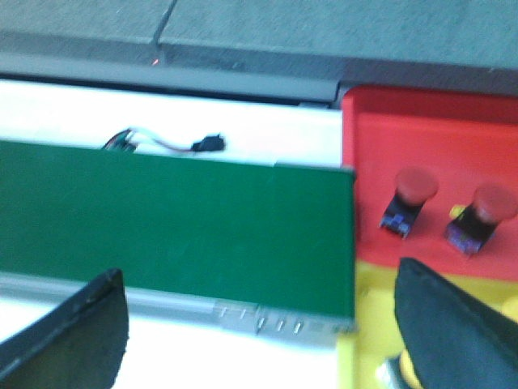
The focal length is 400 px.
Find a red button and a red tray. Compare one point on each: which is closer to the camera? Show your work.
Red button: pixel (416, 184), depth ≈ 37.0 cm
Red tray: pixel (457, 135), depth ≈ 50.3 cm
Depths: 37.0 < 50.3
Closer to the camera: red button
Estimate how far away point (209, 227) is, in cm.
35.8
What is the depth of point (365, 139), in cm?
50.4
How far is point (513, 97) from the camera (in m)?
0.480
